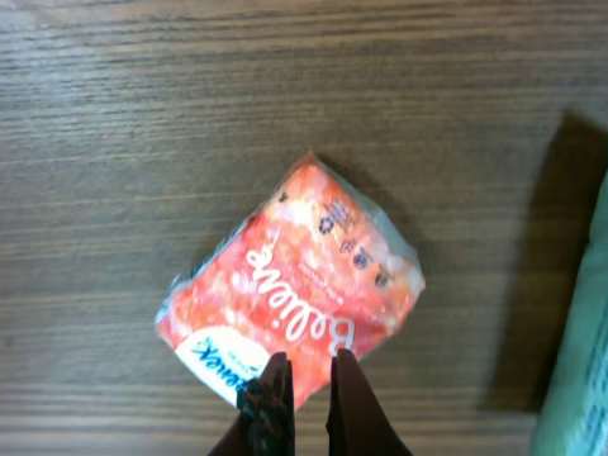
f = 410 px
Of the surface at (483, 431) and the surface at (563, 205), the more remote from the camera is the surface at (483, 431).
The real-world distance between the surface at (145, 190) and the surface at (340, 41) is approximately 8 cm.
The camera sees the surface at (145, 190) at a depth of 14 cm.
The depth of the surface at (367, 28) is 13 cm.
A straight line from the surface at (483, 431) to the surface at (367, 28) would be 16 cm long.
